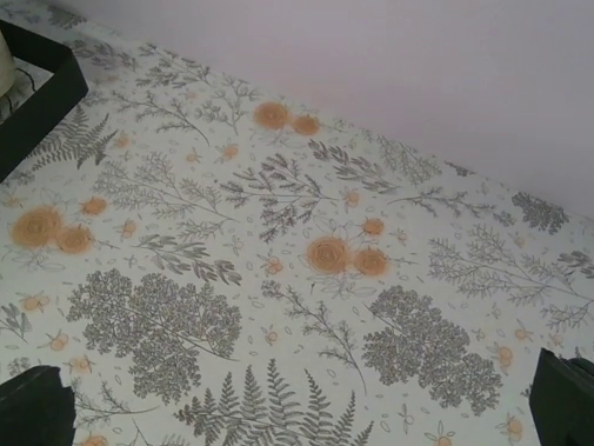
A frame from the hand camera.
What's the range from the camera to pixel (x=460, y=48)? 0.424m
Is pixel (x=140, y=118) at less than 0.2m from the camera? nope
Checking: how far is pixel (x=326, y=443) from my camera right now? 0.400m
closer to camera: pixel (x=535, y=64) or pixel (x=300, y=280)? pixel (x=535, y=64)
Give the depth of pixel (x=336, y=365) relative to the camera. 0.430m
